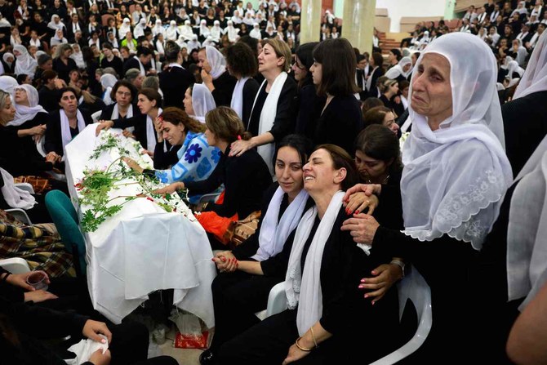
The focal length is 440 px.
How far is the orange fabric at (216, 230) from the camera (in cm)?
297.1
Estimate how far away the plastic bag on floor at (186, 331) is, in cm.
274.8
